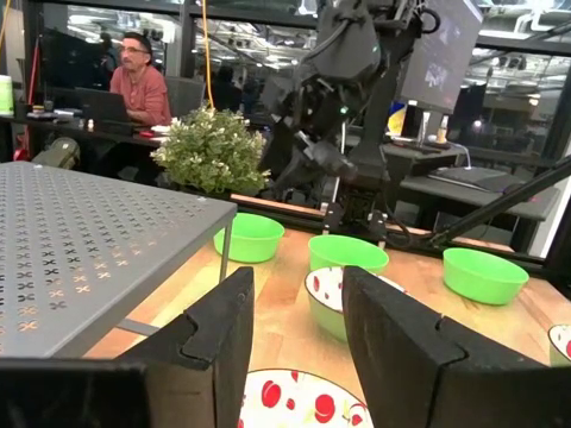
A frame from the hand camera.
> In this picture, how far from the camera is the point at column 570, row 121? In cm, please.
227.4
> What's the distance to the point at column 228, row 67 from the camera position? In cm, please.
309.3
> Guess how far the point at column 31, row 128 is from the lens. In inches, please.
88.4
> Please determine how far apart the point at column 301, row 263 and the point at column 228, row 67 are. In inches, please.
111.3
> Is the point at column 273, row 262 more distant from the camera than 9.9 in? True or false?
true
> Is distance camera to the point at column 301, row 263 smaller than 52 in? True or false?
true
